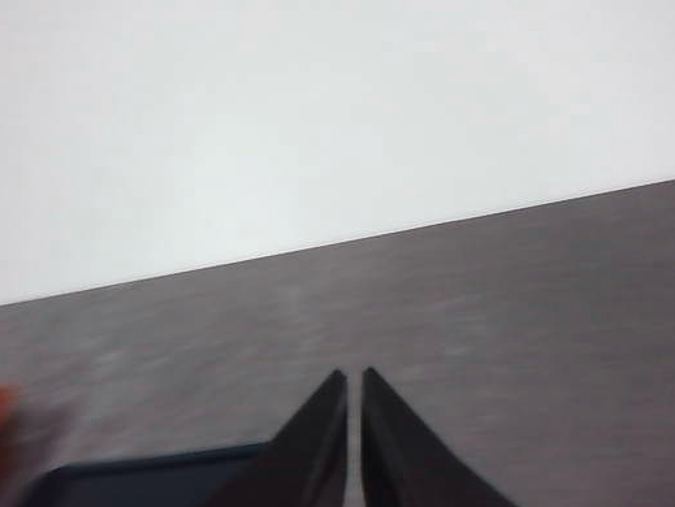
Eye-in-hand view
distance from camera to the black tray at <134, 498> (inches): 18.4
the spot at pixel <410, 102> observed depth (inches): 27.4
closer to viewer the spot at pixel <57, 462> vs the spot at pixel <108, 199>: spot at pixel <57, 462>
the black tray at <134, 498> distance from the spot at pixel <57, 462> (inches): 4.8
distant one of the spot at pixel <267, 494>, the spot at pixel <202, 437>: spot at pixel <202, 437>
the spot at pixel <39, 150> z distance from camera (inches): 31.9
